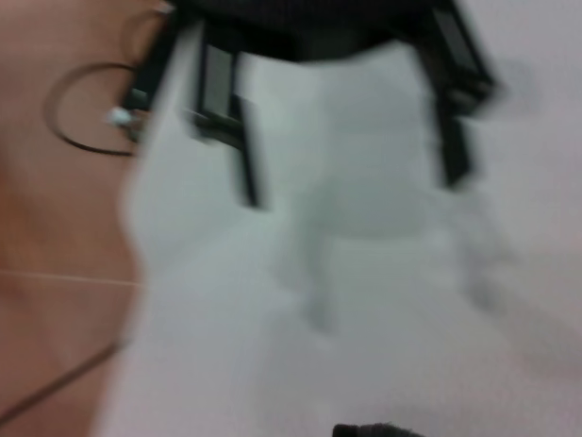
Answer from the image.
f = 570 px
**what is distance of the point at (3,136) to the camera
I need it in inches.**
Approx. 55.2 in

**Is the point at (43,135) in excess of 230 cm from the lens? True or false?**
False

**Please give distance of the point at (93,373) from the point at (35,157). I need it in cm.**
Approx. 57.8 cm

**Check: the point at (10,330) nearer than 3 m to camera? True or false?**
True

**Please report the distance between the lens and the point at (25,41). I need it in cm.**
Approx. 161.2 cm

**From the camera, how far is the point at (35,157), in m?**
Approx. 1.355 m

